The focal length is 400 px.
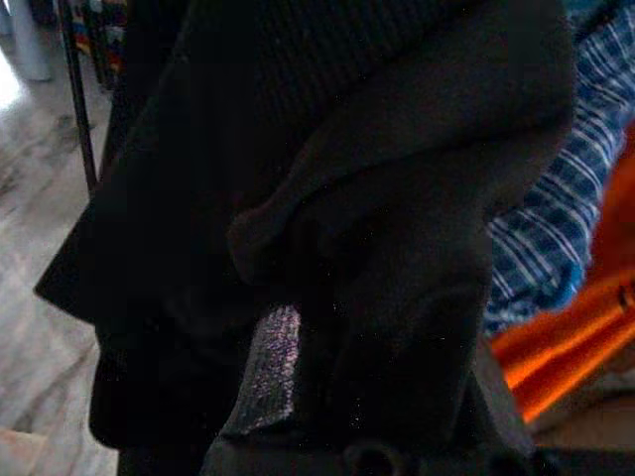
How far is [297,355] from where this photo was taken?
6.0 cm

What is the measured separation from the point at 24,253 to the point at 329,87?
0.950 m

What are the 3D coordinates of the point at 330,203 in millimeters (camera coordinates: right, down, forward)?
(2, -4, 58)

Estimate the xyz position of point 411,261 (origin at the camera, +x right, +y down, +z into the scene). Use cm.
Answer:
(1.3, 0.4, 5.4)

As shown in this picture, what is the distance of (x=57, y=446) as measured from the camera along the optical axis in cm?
60.5

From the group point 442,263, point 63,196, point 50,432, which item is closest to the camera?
point 442,263

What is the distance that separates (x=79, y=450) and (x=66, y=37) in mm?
608

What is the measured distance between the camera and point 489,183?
2.21 inches

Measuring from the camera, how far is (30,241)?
824mm

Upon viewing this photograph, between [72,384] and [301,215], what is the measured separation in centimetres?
77.2

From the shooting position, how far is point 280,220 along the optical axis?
62mm

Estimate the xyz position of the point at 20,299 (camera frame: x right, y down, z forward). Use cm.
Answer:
(-54.7, 12.6, 74.2)

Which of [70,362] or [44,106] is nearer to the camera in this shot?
[70,362]

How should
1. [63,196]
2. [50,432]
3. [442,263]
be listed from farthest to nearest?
[63,196] > [50,432] > [442,263]

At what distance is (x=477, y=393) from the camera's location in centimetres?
5.8

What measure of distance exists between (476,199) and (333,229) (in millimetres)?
20

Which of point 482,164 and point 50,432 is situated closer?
point 482,164

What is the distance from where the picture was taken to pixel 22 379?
65.6 cm

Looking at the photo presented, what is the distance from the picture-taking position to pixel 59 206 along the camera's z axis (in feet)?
2.926

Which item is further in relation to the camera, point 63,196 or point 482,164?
point 63,196

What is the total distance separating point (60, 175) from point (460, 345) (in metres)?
1.096

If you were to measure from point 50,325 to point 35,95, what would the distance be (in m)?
0.718

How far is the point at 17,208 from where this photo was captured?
86.4 centimetres
